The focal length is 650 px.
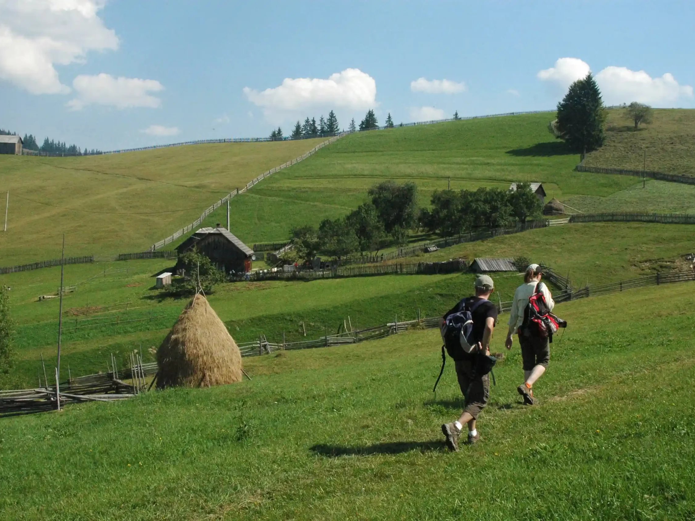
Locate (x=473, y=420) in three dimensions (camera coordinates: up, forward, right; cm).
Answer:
(-211, 863, 165)

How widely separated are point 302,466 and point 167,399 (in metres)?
9.98

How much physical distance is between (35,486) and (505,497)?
7368mm

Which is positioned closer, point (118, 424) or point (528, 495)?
point (528, 495)

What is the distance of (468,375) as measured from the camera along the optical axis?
8931 millimetres

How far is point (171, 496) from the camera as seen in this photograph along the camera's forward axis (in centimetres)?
801

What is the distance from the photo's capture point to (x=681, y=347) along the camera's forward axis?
15793 millimetres

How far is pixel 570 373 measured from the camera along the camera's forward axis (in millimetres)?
13244

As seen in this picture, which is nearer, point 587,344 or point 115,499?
point 115,499

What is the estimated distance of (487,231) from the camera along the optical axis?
6490 cm

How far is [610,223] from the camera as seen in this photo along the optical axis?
63841 millimetres

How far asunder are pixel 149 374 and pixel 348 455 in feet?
86.0

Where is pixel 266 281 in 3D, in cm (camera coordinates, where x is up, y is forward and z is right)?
(-185, 5730, -711)

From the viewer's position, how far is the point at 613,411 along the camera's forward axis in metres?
9.13

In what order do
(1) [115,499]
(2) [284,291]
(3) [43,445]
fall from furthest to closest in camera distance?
(2) [284,291]
(3) [43,445]
(1) [115,499]

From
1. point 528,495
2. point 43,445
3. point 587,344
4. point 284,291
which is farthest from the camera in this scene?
point 284,291

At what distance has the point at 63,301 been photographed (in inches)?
2189

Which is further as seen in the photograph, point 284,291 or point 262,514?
point 284,291

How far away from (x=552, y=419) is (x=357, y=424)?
3.06 metres

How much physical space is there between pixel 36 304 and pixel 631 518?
56.9 metres

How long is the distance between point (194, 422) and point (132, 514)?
523 centimetres

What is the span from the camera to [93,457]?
11065mm

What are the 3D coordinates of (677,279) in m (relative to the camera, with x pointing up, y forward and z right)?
(-1.25, 43.70, 21.79)
